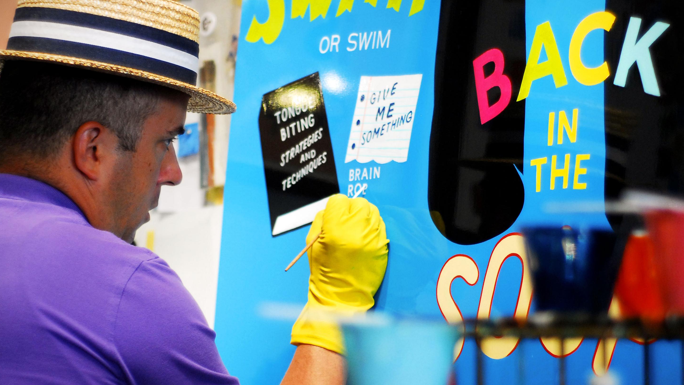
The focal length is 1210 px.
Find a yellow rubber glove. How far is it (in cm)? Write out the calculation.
Position in the image: (341, 269)
Edges: (318, 345), (361, 200)
Size in pixels = √((361 - 318)² + (345 - 200)²) = 151 px
Physical size ≈ 18.6 cm
Depth = focal length · physical size / size in pixels = 1210 · 18.6 / 151 = 149.0 cm
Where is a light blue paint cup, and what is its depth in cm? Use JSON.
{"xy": [397, 372], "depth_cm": 89.2}
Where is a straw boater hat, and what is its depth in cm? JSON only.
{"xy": [104, 36], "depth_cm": 137.2}
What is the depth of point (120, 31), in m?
1.380
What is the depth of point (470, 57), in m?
1.427
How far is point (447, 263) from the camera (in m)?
1.430
